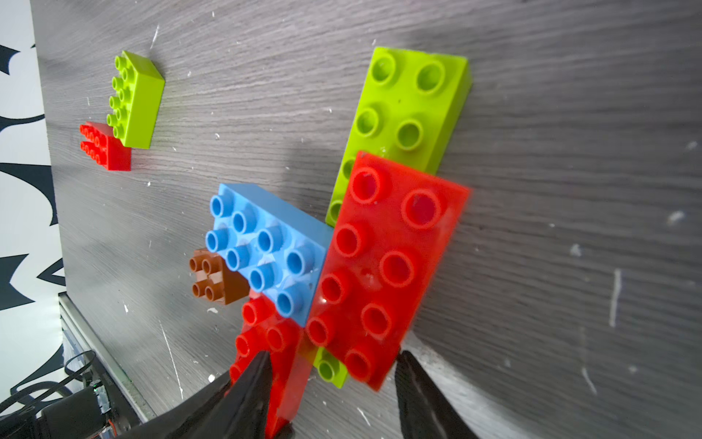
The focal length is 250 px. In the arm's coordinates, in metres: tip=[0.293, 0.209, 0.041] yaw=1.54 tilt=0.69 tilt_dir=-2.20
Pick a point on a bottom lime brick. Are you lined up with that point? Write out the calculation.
Bottom lime brick: pixel (413, 102)
Going straight down, the gripper lands at: (375, 326)
Gap right in the picture: about 0.023 m
Gap up in the picture: about 0.088 m
Picture right, in the arm's axes = (cos(yaw), sin(yaw)) = (cos(1.54), sin(1.54)) = (0.031, 1.000)
Picture up, in the arm's axes = (-sin(yaw), cos(yaw)) = (-1.000, 0.031)
Move = gap right * picture right + gap up * picture up = 0.023 * (0.031, 1.000) + 0.088 * (-1.000, 0.031) = (-0.087, 0.026) m
Goal = tip + move = (0.293, 0.209) + (-0.087, 0.026) = (0.206, 0.235) m
Distance to move = sqrt((-0.087)^2 + 0.026^2) = 0.091 m
Lined up (within 0.02 m)? 0.091 >= 0.02, so no
